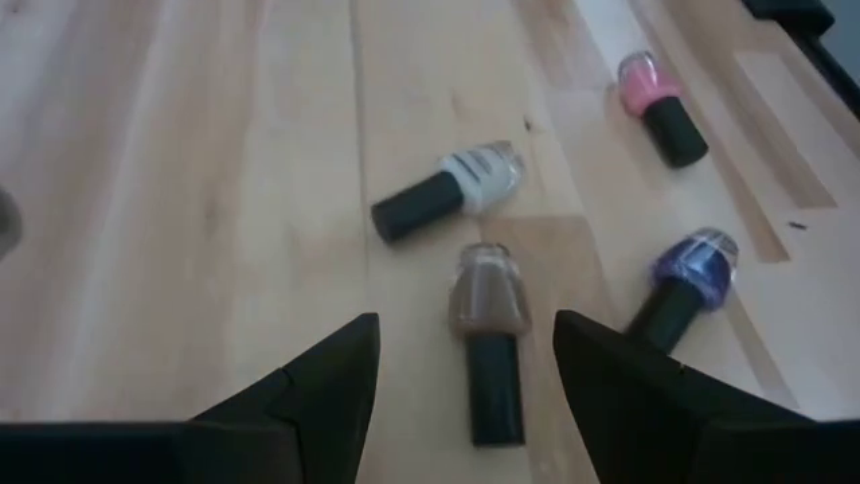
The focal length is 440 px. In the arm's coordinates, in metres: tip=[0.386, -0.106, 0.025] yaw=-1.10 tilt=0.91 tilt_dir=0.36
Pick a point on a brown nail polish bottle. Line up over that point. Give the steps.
Brown nail polish bottle: pixel (488, 309)
Going straight down, the gripper lands at: (445, 372)
Offset right in the picture ≈ 0.012 m
Offset up in the picture ≈ 0.016 m
Picture right, in the arm's axes = (cos(yaw), sin(yaw)) = (cos(-1.10), sin(-1.10)) = (0.454, -0.891)
Picture up, in the arm's axes = (-sin(yaw), cos(yaw)) = (0.891, 0.454)
Move = offset right × picture right + offset up × picture up = 0.012 × (0.454, -0.891) + 0.016 × (0.891, 0.454) = (0.020, -0.003) m
Goal = tip + move = (0.386, -0.106) + (0.020, -0.003) = (0.406, -0.109) m
Distance to move = √(0.020² + (-0.003)²) = 0.02022 m
Lined up before the move (within 0.02 m)? 0.02022 ≥ 0.02, so no
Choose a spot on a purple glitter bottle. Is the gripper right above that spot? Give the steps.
Purple glitter bottle: pixel (694, 268)
Going straight down, the gripper lands at: (445, 372)
Offset right in the picture ≈ 0.090 m
Offset up in the picture ≈ 0.035 m
Picture right, in the arm's axes = (cos(yaw), sin(yaw)) = (cos(-1.10), sin(-1.10)) = (0.454, -0.891)
Picture up, in the arm's axes = (-sin(yaw), cos(yaw)) = (0.891, 0.454)
Move = offset right × picture right + offset up × picture up = 0.090 × (0.454, -0.891) + 0.035 × (0.891, 0.454) = (0.072, -0.064) m
Goal = tip + move = (0.386, -0.106) + (0.072, -0.064) = (0.458, -0.170) m
Distance to move = √(0.072² + (-0.064)²) = 0.096 m
Lined up (within 0.02 m)? 0.096 ≥ 0.02, so no
